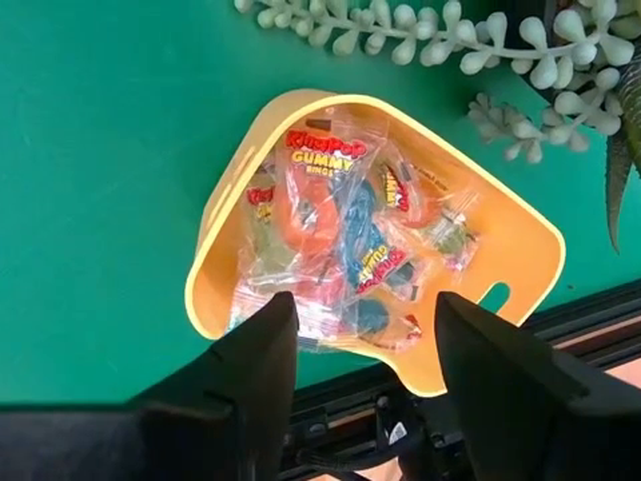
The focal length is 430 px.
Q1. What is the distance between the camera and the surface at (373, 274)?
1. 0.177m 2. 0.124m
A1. 1

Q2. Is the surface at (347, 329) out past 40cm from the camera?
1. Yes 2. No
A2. 2

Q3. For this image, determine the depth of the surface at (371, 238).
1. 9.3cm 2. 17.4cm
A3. 2

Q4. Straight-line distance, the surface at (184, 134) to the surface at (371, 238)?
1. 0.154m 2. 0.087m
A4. 2

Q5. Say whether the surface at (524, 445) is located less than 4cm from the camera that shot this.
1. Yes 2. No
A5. 2

